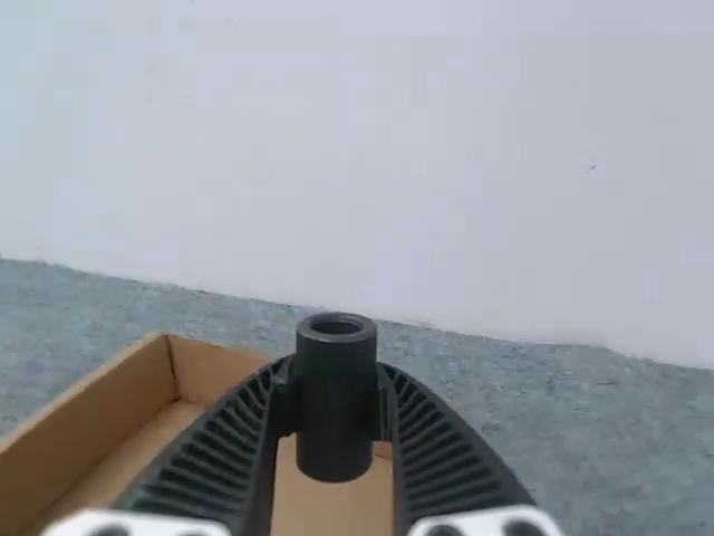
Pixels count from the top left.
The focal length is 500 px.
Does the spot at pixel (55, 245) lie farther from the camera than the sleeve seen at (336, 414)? Yes
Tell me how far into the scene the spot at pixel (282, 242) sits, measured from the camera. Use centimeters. 39.1 cm.
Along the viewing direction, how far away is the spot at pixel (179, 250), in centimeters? I'd say 40.6 cm.
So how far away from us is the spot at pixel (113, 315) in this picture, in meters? It's roughly 0.375 m from the lens.
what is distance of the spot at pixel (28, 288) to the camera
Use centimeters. Its depth is about 39.5 cm.
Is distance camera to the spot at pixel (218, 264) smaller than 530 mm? Yes
